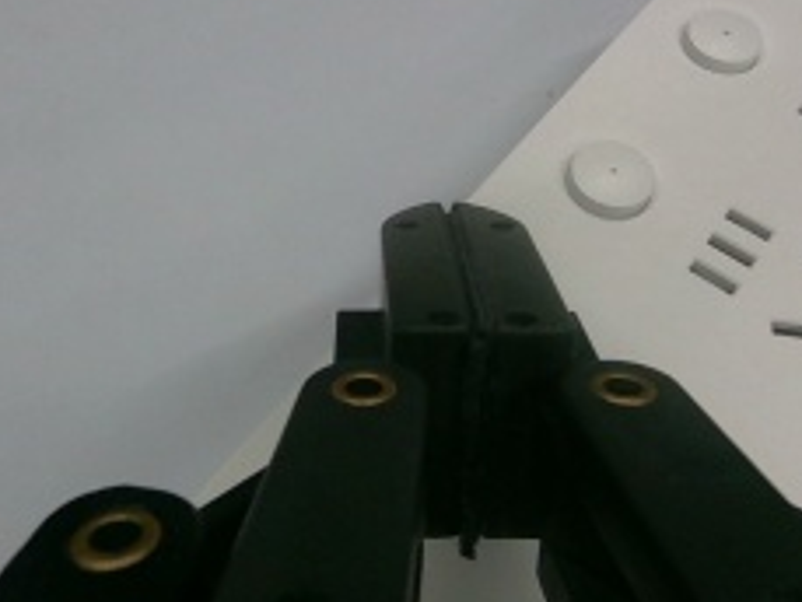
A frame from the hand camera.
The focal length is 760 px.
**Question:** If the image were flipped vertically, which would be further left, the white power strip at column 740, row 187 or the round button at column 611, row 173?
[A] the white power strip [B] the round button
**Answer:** B

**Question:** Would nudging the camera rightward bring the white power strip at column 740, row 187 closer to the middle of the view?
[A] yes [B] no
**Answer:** A

